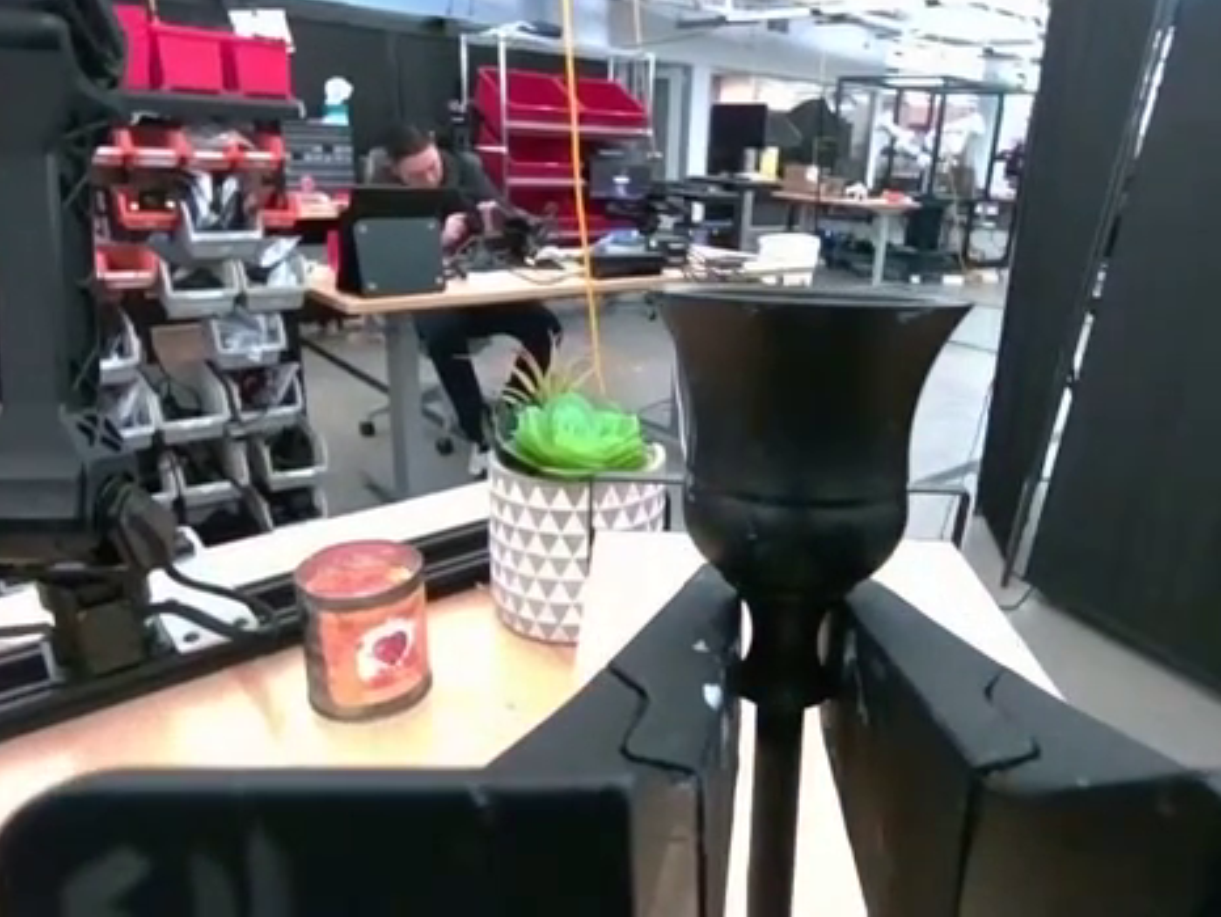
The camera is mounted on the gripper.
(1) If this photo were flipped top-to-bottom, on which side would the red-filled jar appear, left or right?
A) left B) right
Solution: A) left
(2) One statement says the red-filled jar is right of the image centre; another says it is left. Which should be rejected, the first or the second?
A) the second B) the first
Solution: B) the first
